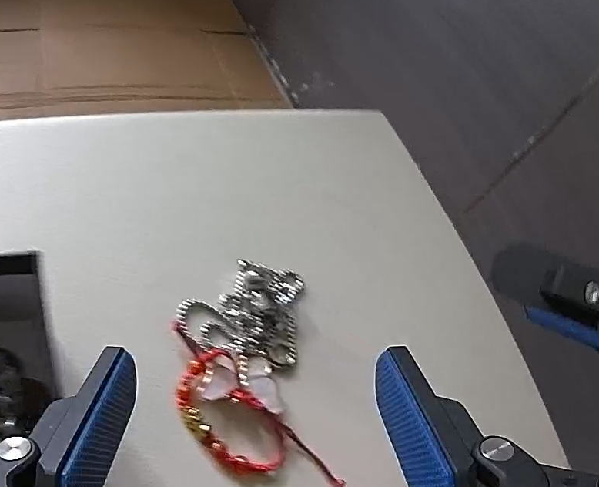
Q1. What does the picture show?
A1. A silvery chain and a red braided bracelet with gold-coloured beads lie on a pale tabletop between two blue-padded gripper fingers.

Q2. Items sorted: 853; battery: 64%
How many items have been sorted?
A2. 853 items have been sorted.

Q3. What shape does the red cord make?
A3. It forms a rough loop with a loose tail.

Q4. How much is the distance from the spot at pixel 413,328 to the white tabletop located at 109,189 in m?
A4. 0.192

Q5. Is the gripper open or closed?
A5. Open

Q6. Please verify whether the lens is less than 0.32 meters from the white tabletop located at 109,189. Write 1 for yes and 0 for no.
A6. 1

